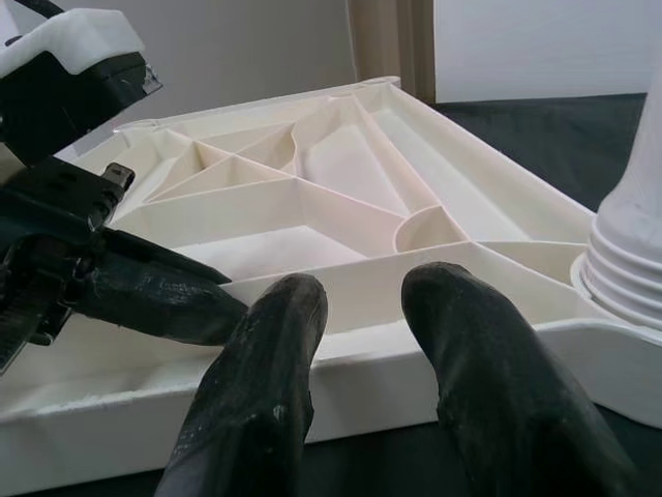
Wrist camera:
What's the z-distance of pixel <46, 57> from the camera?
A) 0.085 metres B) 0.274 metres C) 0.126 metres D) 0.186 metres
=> A) 0.085 metres
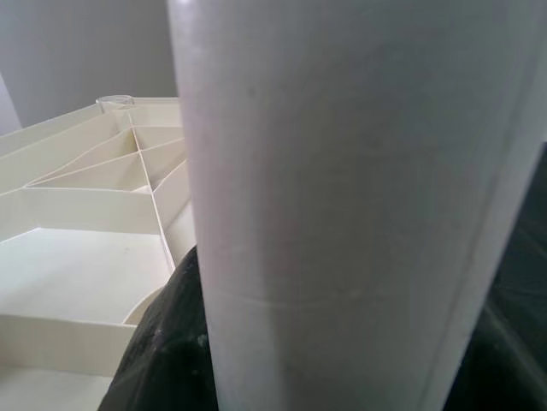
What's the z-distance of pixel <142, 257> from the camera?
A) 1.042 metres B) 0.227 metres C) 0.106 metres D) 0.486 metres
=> B) 0.227 metres
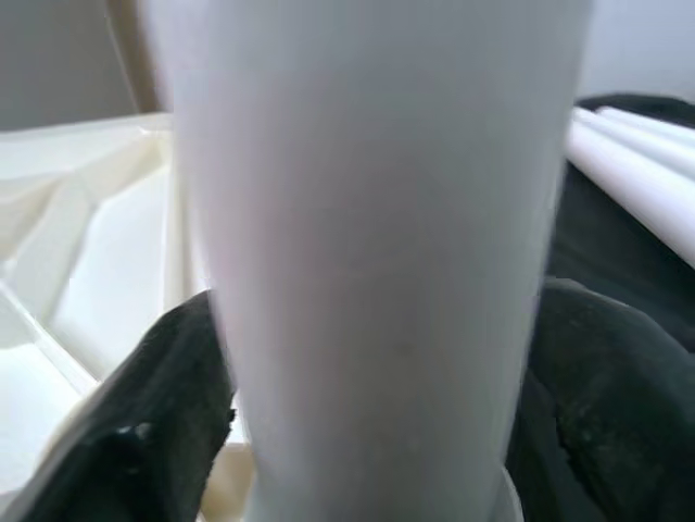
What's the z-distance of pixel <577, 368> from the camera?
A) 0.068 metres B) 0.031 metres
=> A) 0.068 metres
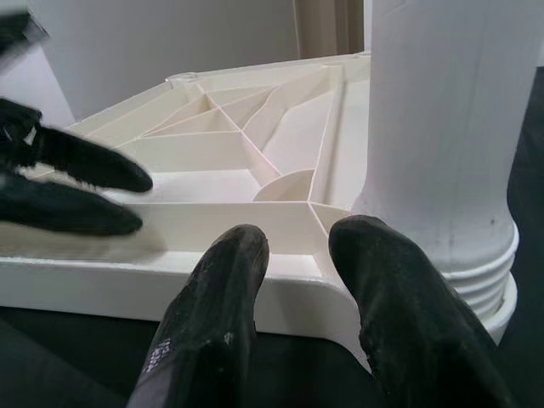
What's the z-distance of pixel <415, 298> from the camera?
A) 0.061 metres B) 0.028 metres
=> A) 0.061 metres
